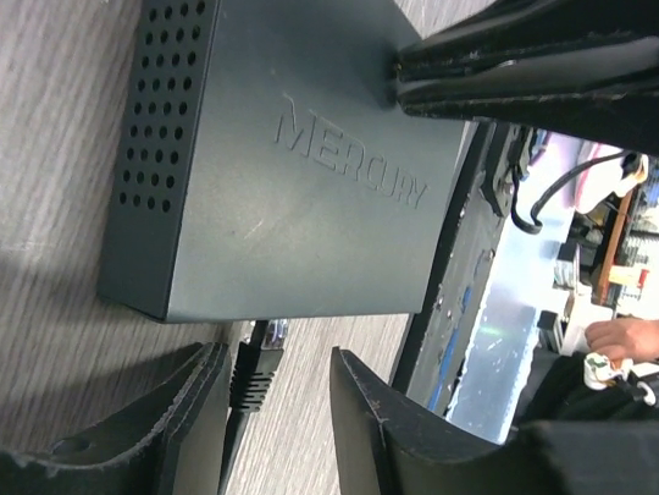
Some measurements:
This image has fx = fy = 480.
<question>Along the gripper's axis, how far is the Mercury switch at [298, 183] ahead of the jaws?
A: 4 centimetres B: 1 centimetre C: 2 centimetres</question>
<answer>C</answer>
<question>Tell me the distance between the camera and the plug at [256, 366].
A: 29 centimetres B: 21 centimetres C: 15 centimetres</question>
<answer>C</answer>
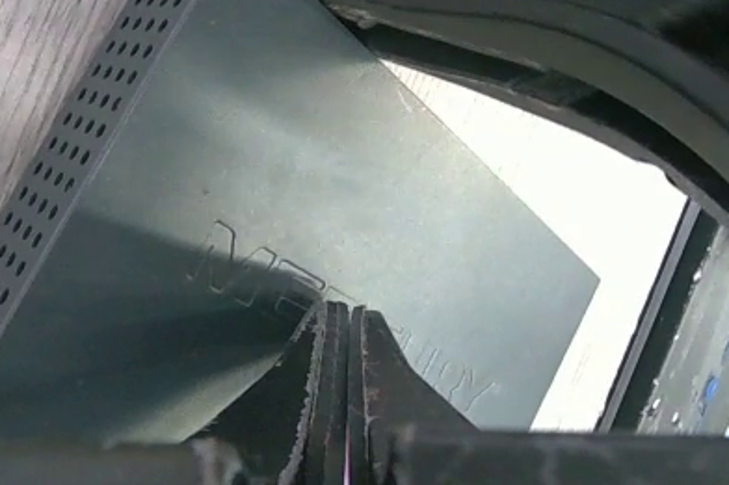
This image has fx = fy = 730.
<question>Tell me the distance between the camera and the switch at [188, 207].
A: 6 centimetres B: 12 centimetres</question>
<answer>B</answer>
